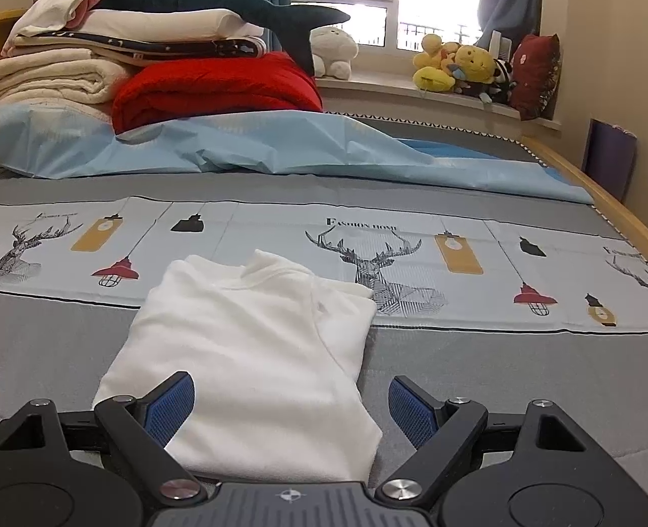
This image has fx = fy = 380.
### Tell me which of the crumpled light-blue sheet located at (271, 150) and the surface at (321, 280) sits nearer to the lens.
The surface at (321, 280)

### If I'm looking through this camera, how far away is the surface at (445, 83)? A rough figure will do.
1319 mm

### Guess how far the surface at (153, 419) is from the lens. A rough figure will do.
93 mm

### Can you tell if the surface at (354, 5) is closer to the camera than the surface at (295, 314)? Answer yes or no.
No

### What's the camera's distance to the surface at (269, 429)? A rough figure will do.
273 mm

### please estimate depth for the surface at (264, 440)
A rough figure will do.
267 mm

